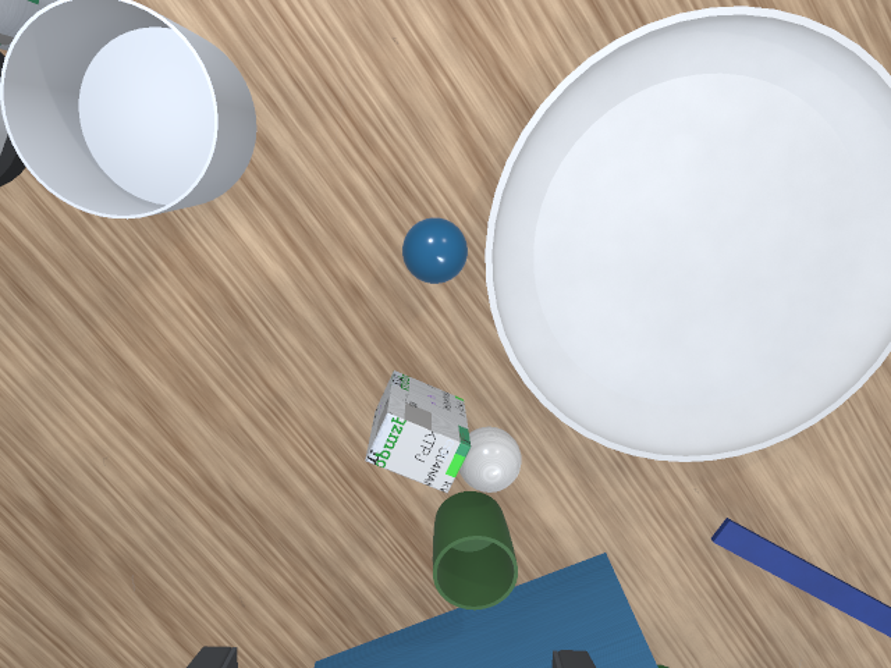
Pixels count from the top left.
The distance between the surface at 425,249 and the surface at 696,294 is 7 inches.
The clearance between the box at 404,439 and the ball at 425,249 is 3 inches.
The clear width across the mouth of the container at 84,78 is 4 inches.
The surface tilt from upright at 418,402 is 0°.
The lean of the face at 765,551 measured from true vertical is 89°.
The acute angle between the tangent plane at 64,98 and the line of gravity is 0°.
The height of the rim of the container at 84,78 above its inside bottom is 3 inches.
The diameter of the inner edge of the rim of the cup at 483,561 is 2 inches.
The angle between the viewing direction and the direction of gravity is 15°.
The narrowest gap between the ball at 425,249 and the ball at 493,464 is 4 inches.
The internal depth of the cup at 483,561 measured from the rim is 2 inches.
